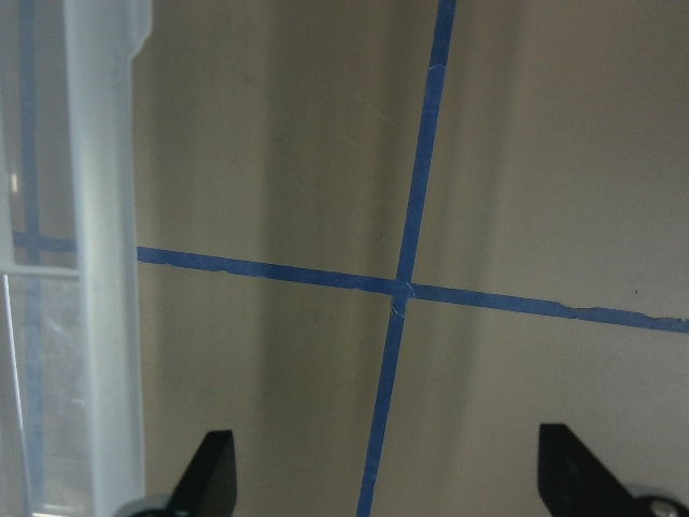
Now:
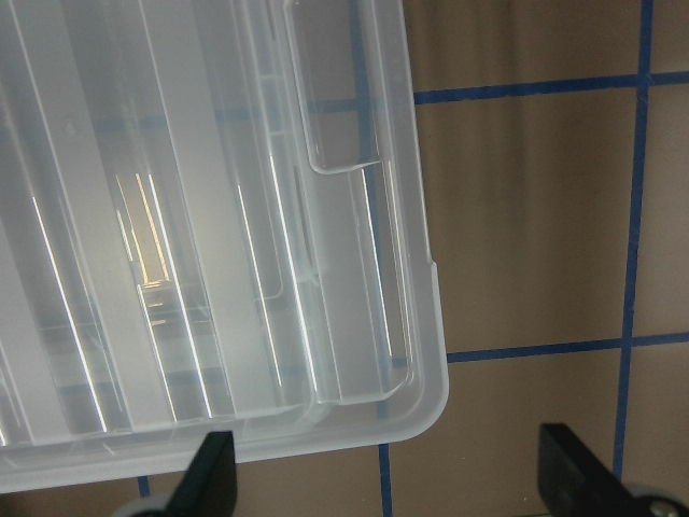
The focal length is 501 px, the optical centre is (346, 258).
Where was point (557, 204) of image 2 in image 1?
[276, 411]
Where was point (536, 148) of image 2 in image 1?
[255, 341]
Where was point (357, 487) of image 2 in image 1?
out of view
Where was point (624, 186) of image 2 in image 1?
[365, 409]
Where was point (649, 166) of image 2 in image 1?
[399, 391]
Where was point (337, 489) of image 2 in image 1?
out of view
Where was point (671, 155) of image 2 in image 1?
[428, 384]
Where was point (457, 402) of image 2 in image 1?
out of view
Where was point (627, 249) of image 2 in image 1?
[360, 480]
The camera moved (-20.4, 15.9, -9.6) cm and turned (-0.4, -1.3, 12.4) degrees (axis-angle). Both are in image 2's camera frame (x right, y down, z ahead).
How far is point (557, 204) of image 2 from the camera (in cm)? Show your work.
Same point in image 1: (276, 411)
Lens distortion: small
Without the rotation = (276, 411) rotated by (0.4, 1.3, -12.4) degrees = (322, 417)
Disparity in x = 322 - 557 = -235 px
Pixels from centre = 322 - 346 = -24 px
Depth = (focal length * move right - pixels from centre * move ahead) / disparity = (501 * (-20.4) - (-24) * (-9.6)) / (-235) = (-10220.4 - 230.4) / (-235) = -10450.8 / (-235) = 44.5 cm
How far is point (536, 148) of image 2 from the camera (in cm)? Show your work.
Same point in image 1: (255, 341)
Lens distortion: small
Without the rotation = (255, 341) rotated by (0.4, 1.3, -12.4) degrees = (286, 353)
Disparity in x = 286 - 536 = -250 px
Pixels from centre = 286 - 346 = -60 px
Depth = (focal length * move right - pixels from centre * move ahead) / disparity = (501 * (-20.4) - (-60) * (-9.6)) / (-250) = (-10220.4 - 576) / (-250) = -10796.4 / (-250) = 43.2 cm
